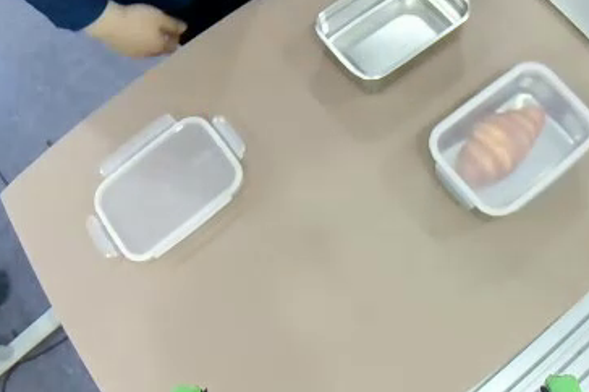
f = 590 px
Set the gripper width for the container at pixel (568, 132): how wide is it?
Answer:
14.2 cm
What's the z-distance of the container at pixel (568, 132) from the camera?
Answer:
71.7 cm
depth of the bread at pixel (500, 140)
Answer:
68.8 cm
